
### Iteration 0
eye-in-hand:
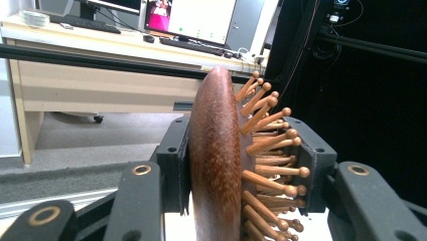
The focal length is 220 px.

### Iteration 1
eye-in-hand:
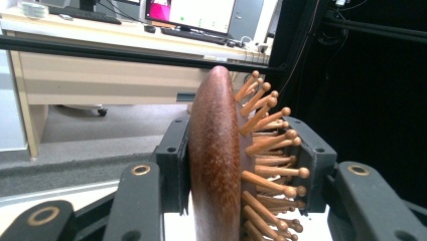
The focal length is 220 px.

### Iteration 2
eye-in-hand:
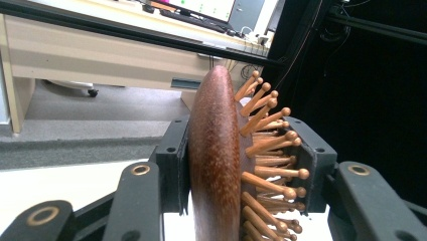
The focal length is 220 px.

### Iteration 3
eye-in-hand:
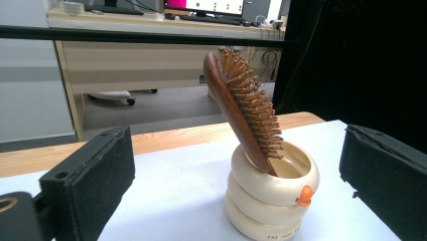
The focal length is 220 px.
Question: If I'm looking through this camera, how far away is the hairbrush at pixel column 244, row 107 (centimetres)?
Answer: Looks like 18.7 cm.

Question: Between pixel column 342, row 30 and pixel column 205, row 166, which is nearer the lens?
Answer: Should be pixel column 205, row 166.

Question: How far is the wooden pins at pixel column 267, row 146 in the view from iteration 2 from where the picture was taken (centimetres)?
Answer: The depth is 9.2 cm.

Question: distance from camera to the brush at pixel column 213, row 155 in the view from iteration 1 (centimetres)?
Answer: 7.1 cm from the camera.

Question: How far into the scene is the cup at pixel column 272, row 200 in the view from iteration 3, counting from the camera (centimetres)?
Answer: About 22.6 cm.

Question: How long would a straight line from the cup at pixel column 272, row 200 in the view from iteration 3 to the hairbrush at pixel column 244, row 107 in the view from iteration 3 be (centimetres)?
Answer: That's roughly 10.7 cm.

